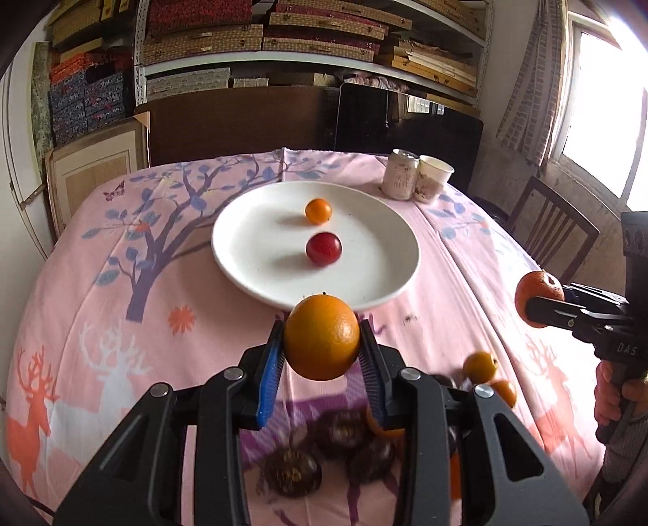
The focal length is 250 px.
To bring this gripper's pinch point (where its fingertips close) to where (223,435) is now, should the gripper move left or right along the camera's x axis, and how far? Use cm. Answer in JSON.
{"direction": "left", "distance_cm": 2.5}

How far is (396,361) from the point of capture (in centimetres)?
8.7

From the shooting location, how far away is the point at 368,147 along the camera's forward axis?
1.101 m

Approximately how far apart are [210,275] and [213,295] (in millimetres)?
30

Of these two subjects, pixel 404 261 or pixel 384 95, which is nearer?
pixel 404 261

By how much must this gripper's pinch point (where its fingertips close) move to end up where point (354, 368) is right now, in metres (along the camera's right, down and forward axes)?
(0.030, 0.058, 0.081)

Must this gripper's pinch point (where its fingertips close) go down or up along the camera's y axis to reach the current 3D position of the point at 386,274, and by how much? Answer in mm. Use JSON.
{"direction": "up", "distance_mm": 24}

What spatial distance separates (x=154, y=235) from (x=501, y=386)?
1.535 feet

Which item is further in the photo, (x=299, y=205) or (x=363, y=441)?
(x=299, y=205)

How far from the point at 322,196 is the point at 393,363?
1.125ft

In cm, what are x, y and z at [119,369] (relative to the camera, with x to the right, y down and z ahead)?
(-19.3, 9.9, 16.5)

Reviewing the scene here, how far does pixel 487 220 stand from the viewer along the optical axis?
0.439 metres

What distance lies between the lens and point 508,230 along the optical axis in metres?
0.762

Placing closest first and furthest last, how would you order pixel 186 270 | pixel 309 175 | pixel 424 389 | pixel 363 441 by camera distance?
1. pixel 424 389
2. pixel 363 441
3. pixel 186 270
4. pixel 309 175

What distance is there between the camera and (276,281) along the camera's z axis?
0.885ft

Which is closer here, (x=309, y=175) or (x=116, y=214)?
(x=116, y=214)

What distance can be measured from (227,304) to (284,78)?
3.937 ft

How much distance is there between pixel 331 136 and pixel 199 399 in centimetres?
123.5

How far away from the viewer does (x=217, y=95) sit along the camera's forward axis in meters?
0.825

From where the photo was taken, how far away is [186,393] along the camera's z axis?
6.8 cm

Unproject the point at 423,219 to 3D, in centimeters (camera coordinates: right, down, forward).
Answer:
(18.5, -8.5, 41.8)

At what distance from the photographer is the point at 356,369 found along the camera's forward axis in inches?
8.33

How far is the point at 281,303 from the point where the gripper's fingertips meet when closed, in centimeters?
8.8

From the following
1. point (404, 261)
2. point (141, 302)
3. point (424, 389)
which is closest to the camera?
point (424, 389)

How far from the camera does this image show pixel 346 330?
0.107 m

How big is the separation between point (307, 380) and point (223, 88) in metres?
1.193

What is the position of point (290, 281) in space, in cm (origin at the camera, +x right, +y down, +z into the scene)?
(-3.3, 1.7, 27.3)
